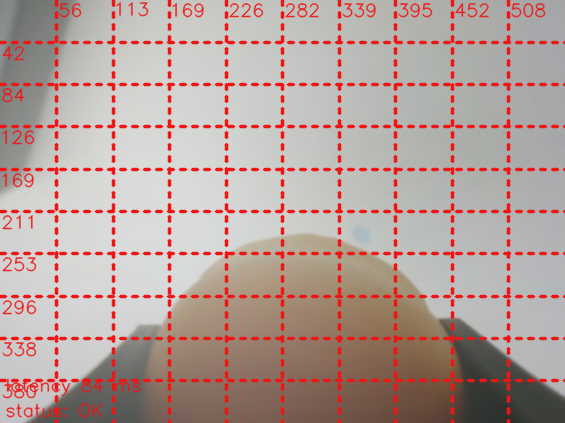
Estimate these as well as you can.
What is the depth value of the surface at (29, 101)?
~190 millimeters
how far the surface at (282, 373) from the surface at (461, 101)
~139 millimeters
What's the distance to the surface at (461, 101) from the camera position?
~193 millimeters
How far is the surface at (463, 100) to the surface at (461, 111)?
~4 millimeters
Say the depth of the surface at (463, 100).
~193 millimeters
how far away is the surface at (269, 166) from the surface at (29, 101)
~87 millimeters
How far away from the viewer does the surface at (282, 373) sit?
~88 millimeters
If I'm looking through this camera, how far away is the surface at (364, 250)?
~213 millimeters
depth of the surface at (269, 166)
~202 millimeters
